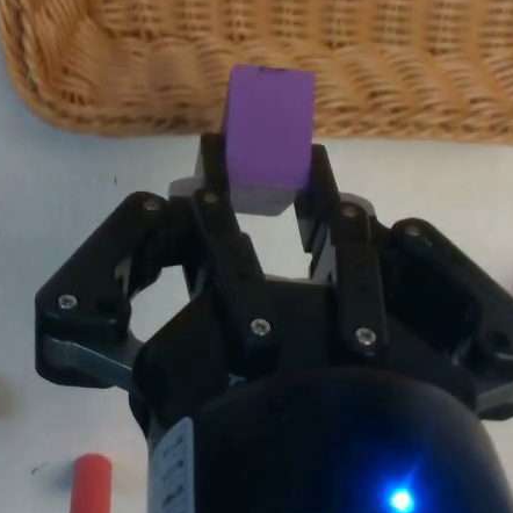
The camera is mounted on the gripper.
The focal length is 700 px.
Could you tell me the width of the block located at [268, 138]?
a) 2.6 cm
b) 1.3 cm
a)
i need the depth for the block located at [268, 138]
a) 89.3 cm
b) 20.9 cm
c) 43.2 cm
b)
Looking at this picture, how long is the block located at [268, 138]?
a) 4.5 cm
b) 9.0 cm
a)
